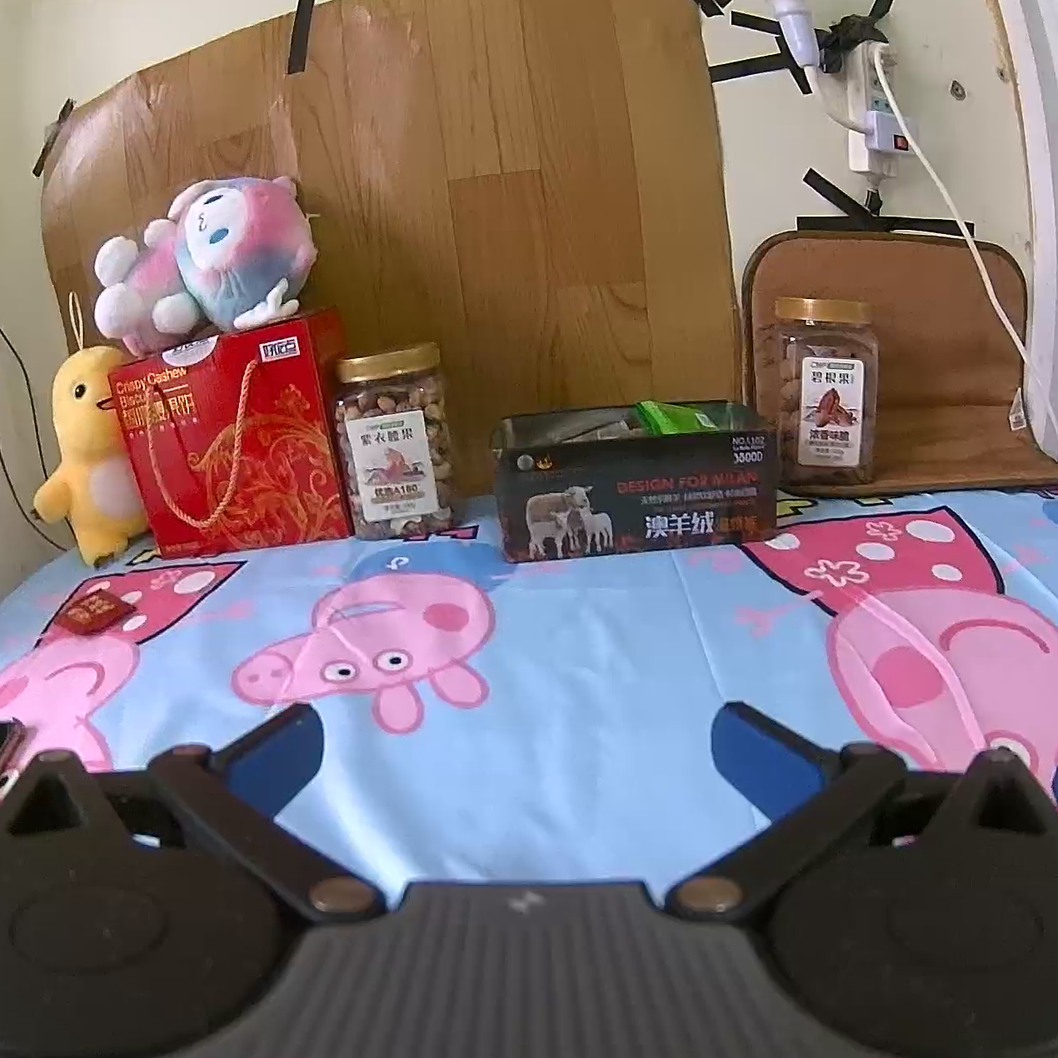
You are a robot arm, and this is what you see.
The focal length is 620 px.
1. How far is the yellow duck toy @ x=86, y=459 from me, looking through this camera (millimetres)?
478 mm
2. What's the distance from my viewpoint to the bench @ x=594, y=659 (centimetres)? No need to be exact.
32 cm
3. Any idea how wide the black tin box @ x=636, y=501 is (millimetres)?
195 mm
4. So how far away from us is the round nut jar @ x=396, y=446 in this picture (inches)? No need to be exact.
18 in
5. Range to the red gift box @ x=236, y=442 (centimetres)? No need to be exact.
47 cm
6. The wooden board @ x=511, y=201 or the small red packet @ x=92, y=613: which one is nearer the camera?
the small red packet
